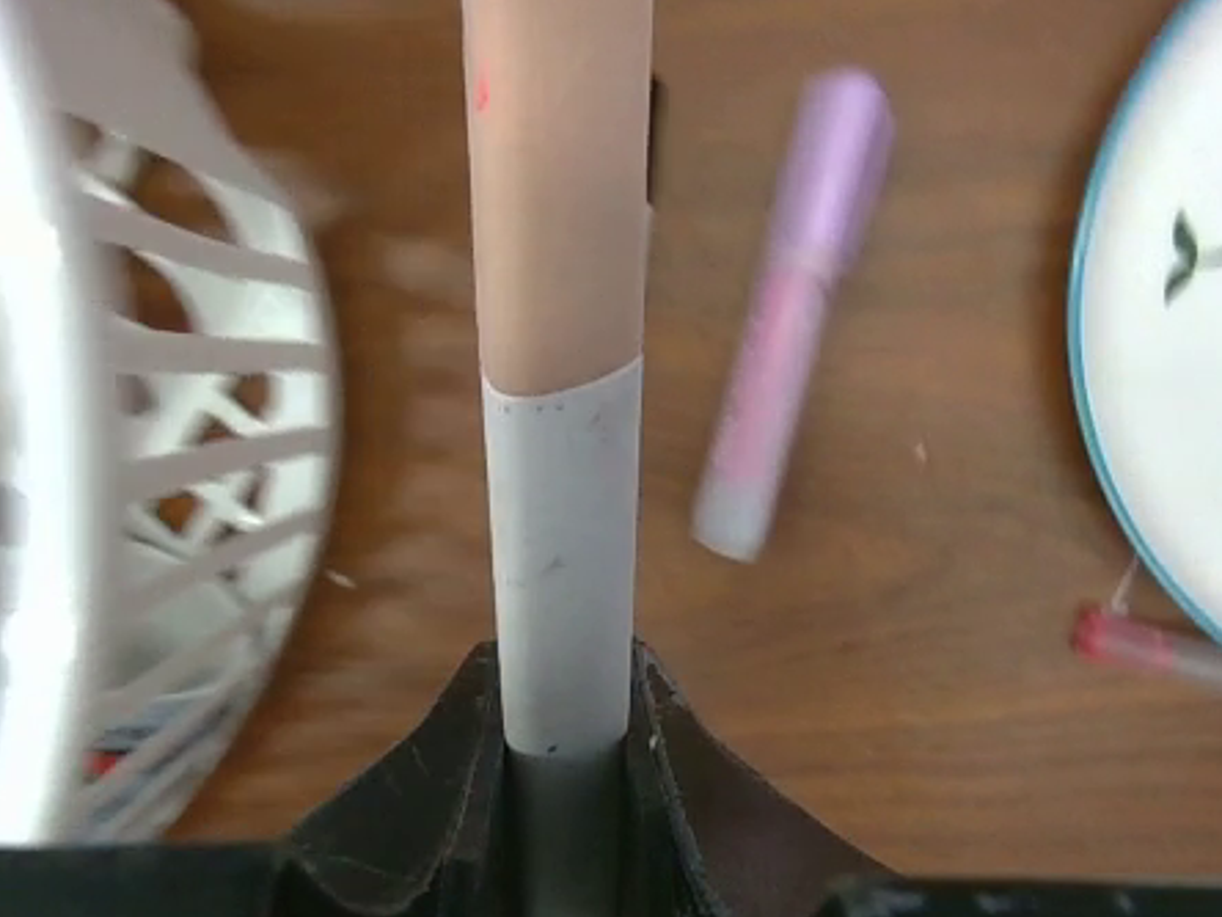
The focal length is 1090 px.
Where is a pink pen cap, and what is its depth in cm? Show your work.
Pixel: (840, 147)
Opposite edges: (730, 557), (860, 73)
Span in the image = sqrt((860 - 730)^2 + (557 - 73)^2) = 501 px
True span ≈ 11.7 cm
Depth = focal length * true span / span in the image = 1090 * 11.7 / 501 = 25.5 cm
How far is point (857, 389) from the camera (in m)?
0.278
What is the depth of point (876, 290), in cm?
27.3
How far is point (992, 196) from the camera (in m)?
0.265
